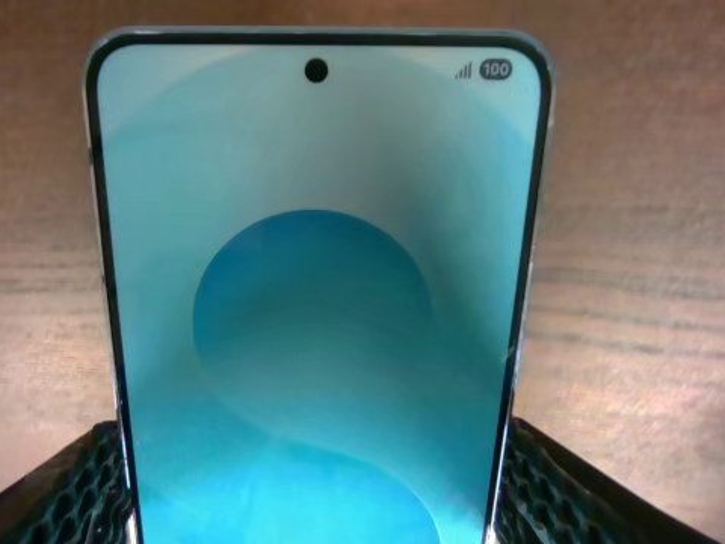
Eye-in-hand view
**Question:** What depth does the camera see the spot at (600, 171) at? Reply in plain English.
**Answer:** Roughly 14.4 cm.

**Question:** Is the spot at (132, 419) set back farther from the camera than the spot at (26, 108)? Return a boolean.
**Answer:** false

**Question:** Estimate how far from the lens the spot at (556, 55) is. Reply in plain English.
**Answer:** About 13.2 cm from the camera.

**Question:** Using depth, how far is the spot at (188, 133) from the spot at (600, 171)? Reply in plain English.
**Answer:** Straight line: 11.7 cm.

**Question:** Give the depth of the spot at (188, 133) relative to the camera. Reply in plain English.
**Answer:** Roughly 7.4 cm from the viewpoint.

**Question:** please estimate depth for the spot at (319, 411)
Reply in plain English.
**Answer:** I'd estimate 8.7 cm.

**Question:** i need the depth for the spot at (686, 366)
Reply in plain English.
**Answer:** 16.9 cm from the camera.

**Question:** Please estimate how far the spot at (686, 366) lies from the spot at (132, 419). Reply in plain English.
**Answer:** They're about 16.9 cm apart.

